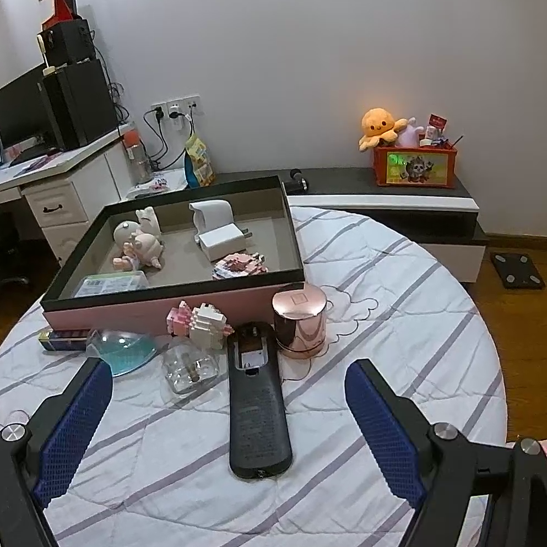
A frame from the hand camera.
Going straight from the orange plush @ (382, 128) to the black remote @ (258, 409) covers 1.17 meters.
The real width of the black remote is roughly 0.04 meters.
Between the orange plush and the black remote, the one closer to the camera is the black remote.
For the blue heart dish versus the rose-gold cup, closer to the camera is the rose-gold cup.
